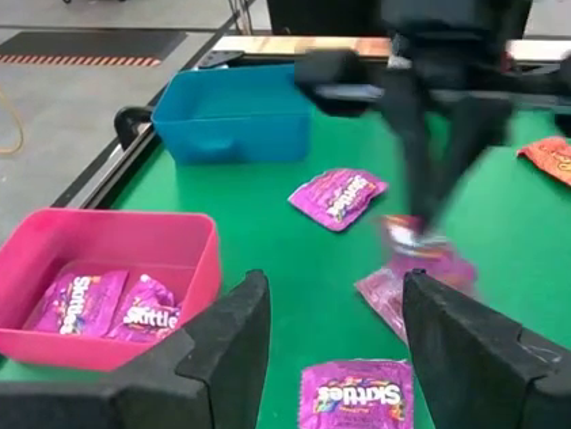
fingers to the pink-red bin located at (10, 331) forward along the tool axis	16.2 cm.
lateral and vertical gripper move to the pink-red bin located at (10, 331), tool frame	21.4 cm to the left, then 12.8 cm down.
